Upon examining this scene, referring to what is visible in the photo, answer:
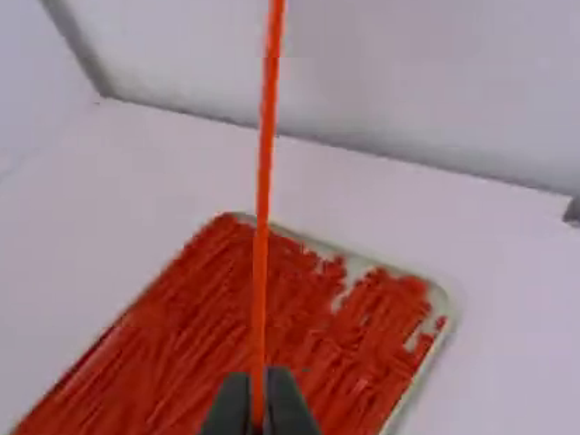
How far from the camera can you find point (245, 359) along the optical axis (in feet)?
1.390

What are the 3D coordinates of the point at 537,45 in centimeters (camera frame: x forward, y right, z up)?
(41.2, 18.2, 12.7)

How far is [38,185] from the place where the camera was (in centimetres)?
73.6

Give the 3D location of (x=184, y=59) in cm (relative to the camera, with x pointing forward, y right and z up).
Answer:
(70.4, -13.8, 20.6)

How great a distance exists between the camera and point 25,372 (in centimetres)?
49.5

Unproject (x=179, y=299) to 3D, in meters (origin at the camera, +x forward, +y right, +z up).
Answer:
(0.490, -0.100, -0.073)

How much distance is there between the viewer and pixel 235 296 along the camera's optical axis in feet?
1.556

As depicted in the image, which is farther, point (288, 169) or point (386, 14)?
point (288, 169)

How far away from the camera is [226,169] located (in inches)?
24.91

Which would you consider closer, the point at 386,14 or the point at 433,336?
the point at 433,336

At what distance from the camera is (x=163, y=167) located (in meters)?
0.676

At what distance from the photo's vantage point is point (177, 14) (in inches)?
25.42

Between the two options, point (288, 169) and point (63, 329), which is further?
point (288, 169)

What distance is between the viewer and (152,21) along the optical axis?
27.08 inches

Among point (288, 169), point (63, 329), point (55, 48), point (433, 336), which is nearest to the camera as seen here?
point (433, 336)

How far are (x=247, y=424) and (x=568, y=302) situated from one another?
0.382 metres

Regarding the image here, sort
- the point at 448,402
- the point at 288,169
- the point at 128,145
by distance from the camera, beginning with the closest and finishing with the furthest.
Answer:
the point at 448,402 < the point at 288,169 < the point at 128,145

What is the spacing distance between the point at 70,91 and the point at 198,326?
544mm

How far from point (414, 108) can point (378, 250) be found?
0.476 ft

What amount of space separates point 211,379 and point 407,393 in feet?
0.482

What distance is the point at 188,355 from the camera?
444mm

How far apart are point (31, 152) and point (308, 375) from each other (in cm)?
61.6

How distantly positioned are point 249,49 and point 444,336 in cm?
37.9
